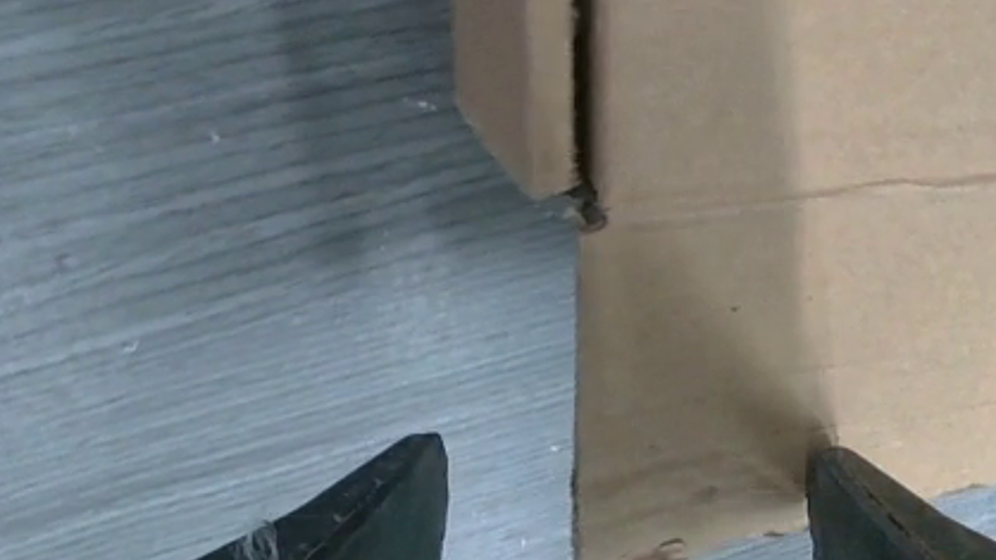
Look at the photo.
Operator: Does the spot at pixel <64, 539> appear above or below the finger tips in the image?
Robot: below
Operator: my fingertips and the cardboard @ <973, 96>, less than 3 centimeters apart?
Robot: no
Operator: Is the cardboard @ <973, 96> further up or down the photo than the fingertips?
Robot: up
